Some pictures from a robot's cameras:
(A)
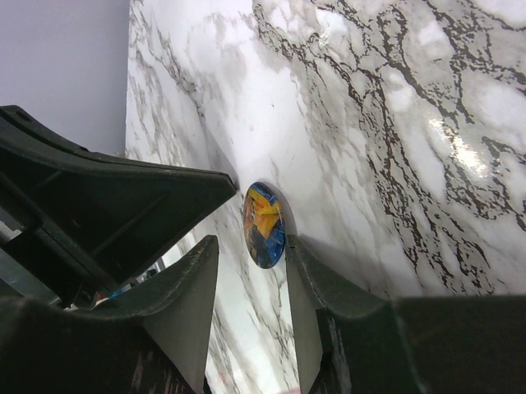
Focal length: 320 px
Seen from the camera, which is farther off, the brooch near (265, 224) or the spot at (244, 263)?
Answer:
The spot at (244, 263)
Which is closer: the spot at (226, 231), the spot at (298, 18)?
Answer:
The spot at (298, 18)
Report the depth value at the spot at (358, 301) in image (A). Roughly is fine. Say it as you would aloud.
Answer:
Seventy-three millimetres
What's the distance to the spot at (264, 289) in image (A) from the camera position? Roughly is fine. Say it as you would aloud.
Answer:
One hundred eighty-five millimetres
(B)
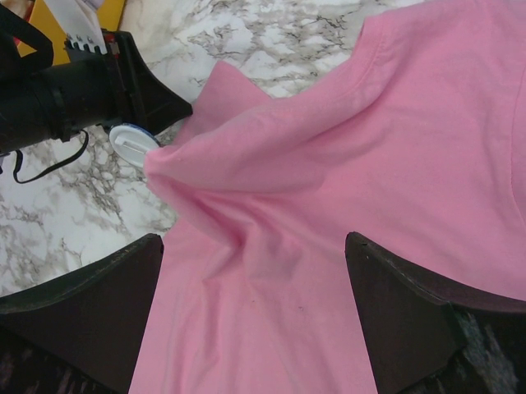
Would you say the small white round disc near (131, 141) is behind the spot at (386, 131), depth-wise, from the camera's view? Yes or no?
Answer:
No
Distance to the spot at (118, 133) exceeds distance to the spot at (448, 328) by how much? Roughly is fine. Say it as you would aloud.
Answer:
One hundred sixty millimetres
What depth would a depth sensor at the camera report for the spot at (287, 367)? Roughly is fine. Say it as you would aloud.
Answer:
Three hundred millimetres
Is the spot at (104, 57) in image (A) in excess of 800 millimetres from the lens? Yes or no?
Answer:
No
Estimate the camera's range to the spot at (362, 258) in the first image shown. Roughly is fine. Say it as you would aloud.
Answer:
One hundred eighteen millimetres
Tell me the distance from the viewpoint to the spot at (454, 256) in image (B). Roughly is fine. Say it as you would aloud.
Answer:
Two hundred forty-eight millimetres
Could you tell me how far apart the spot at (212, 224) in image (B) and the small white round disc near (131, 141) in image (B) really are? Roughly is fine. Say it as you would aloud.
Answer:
One hundred millimetres
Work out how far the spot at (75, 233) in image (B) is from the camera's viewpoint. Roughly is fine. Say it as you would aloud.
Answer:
Four hundred seventy-eight millimetres
